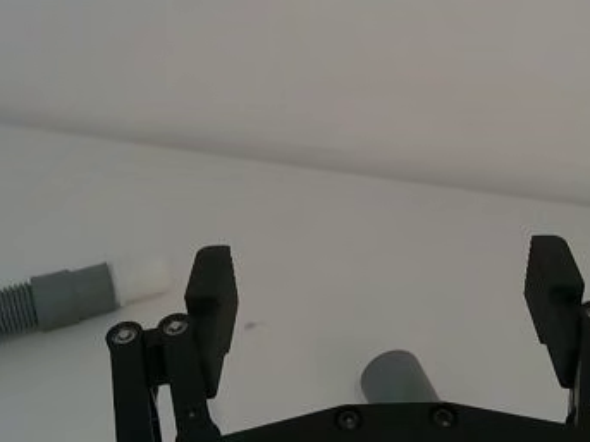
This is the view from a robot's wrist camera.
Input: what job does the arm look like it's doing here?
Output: Probably lining up to grasp or join hose parts, as the open gripper is over a grey cylindrical piece with a hose nearby.
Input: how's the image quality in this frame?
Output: It's dim and a bit soft, with low contrast on the pale surfaces.
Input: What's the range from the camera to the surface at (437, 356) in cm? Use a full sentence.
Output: The camera's distance to the surface at (437, 356) comes out to 32.7 cm.
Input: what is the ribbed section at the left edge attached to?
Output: It runs into a smooth grey cuff, which has a white piece at its other end.
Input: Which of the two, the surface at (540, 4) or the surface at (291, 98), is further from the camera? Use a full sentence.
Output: Looking at the surface at (540, 4) and the surface at (291, 98), the one further back is the surface at (291, 98).
